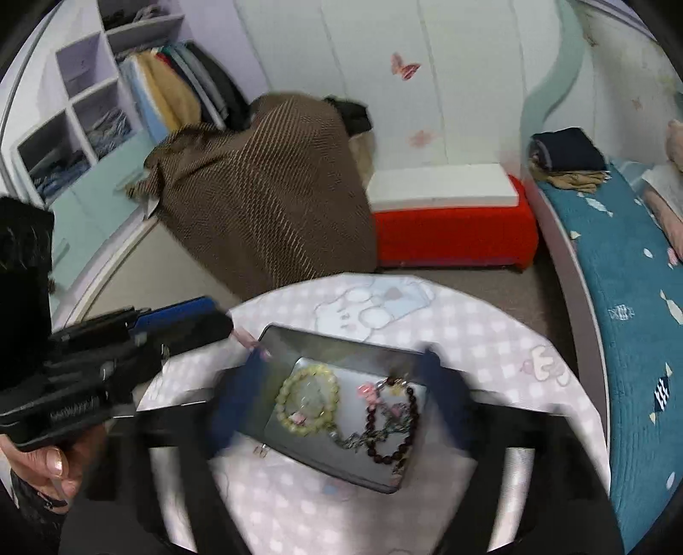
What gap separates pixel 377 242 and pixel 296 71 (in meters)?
0.874

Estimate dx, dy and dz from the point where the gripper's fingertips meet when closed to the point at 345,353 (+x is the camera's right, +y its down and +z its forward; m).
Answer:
(0.002, 0.024, 0.076)

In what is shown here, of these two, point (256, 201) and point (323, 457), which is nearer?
point (323, 457)

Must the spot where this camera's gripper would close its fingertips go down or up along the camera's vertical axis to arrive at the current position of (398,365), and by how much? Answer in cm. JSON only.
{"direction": "down", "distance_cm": 2.9}

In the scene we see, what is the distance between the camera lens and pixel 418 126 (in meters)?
0.998

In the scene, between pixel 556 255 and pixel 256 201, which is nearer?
pixel 256 201

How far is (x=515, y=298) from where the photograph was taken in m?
0.945

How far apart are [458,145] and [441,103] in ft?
0.690

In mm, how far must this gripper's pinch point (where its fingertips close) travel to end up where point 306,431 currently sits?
127

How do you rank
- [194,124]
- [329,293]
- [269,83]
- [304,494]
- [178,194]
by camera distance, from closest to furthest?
[304,494] → [329,293] → [178,194] → [194,124] → [269,83]

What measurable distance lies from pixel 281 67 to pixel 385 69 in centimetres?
46.6

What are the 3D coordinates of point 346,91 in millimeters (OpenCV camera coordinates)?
(25, -823, 947)

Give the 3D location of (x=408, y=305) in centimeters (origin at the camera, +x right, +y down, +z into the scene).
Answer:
(7.1, 2.9, 27.1)

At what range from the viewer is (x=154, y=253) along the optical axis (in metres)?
0.701

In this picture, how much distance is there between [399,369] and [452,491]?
0.373 ft

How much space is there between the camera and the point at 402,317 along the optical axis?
26.3 centimetres

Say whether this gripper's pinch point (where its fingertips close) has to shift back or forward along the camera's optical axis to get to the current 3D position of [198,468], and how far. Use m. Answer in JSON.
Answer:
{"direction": "back", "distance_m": 0.081}

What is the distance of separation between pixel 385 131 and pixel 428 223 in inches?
19.21

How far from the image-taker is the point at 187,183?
1.984ft

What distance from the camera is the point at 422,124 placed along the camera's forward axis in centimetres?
98.0

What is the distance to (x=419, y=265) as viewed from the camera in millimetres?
1163

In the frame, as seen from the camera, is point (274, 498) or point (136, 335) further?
point (274, 498)

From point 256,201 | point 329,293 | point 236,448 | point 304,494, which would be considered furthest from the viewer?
point 256,201

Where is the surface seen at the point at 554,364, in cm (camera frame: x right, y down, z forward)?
(19.2, 7.8, 17.0)

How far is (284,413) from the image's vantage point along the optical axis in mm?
220

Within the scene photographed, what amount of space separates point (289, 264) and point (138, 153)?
0.715m

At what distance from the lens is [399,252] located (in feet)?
3.656
